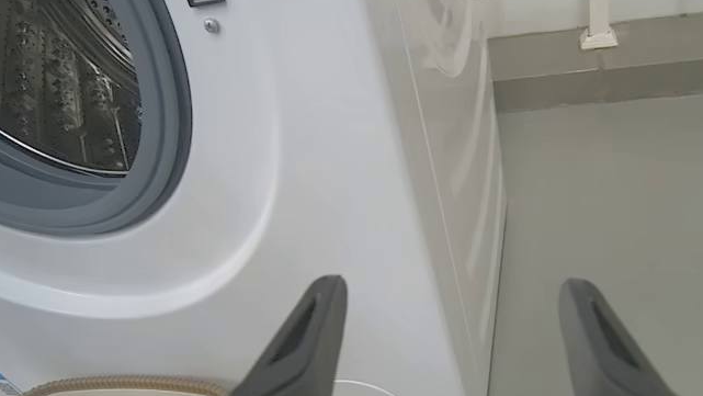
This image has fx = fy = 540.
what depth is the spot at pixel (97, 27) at It's roughly 66.4 cm from the lens.
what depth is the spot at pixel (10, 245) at It's roughly 51.6 cm from the lens.
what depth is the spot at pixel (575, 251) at It's roughly 70.2 cm from the lens.
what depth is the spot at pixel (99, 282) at It's roughly 51.1 cm from the lens.
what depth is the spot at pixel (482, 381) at It's roughly 51.1 cm from the lens.
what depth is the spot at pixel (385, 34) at It's roughly 29.5 cm from the lens.
